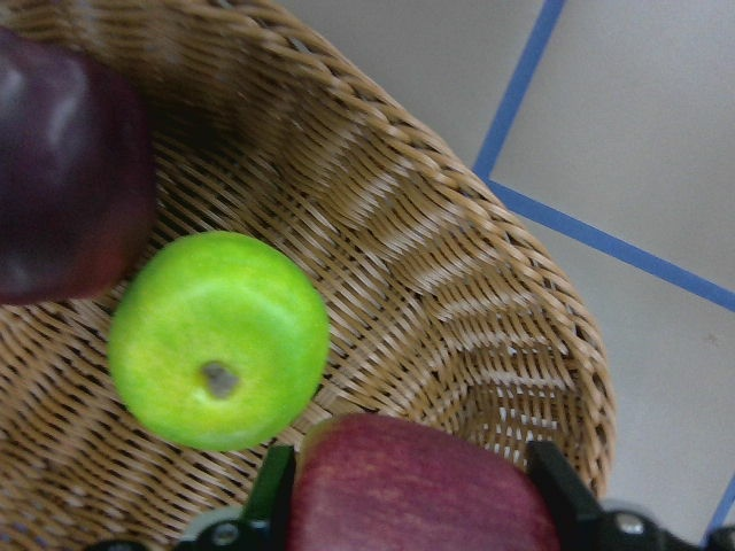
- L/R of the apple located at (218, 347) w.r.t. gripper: Left.
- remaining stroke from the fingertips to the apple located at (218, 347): 2.0 centimetres.
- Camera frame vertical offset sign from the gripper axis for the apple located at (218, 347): Up.
